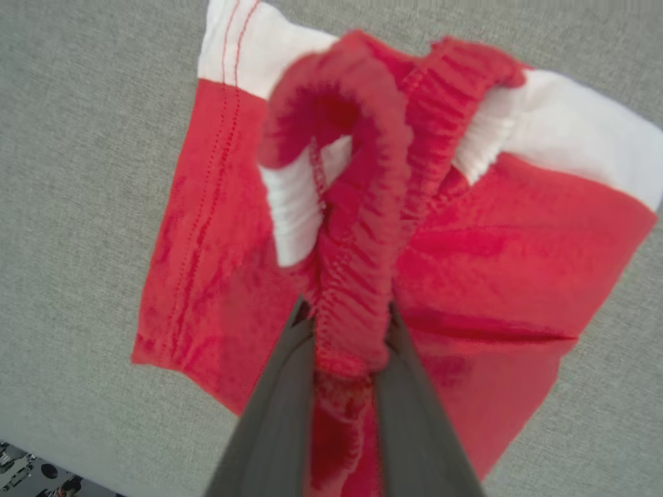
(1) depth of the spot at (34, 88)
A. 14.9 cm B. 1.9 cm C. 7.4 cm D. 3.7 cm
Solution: A. 14.9 cm
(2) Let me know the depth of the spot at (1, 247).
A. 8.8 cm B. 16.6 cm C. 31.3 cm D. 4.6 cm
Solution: B. 16.6 cm
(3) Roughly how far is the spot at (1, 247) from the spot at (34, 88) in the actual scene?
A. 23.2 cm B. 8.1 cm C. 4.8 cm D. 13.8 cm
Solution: B. 8.1 cm
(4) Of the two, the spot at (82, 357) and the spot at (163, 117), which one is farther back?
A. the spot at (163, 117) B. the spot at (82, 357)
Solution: B. the spot at (82, 357)
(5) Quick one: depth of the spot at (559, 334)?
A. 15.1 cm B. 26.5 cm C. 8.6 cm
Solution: A. 15.1 cm
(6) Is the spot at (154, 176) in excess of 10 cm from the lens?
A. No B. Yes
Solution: B. Yes
